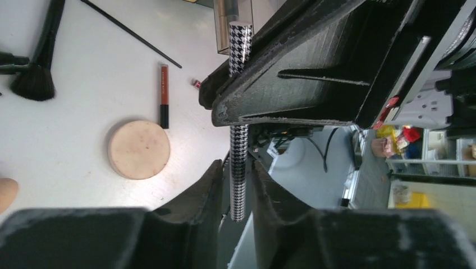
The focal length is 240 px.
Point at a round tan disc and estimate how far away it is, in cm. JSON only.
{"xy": [139, 149], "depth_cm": 34.8}
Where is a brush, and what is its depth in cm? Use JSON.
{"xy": [33, 83], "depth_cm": 26.8}
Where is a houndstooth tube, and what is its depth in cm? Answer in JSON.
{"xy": [238, 145], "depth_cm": 12.7}
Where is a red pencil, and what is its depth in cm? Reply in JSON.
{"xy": [164, 95], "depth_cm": 38.2}
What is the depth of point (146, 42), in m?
0.37
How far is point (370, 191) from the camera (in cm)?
325.9
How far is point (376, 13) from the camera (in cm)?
11.0
